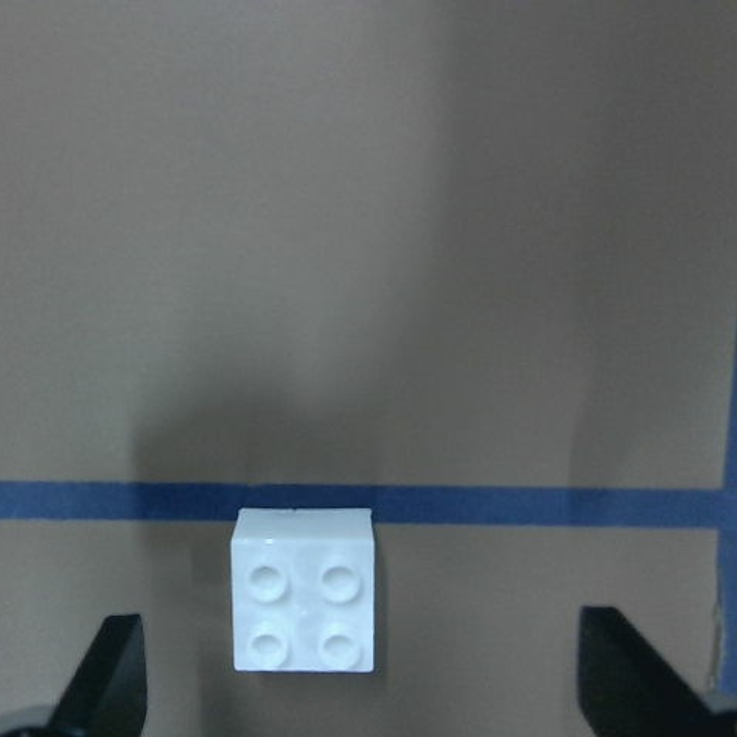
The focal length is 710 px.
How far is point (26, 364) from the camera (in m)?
0.173
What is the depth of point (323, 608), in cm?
15.8
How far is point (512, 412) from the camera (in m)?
0.170
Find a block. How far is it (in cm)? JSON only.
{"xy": [301, 561], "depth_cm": 15.7}
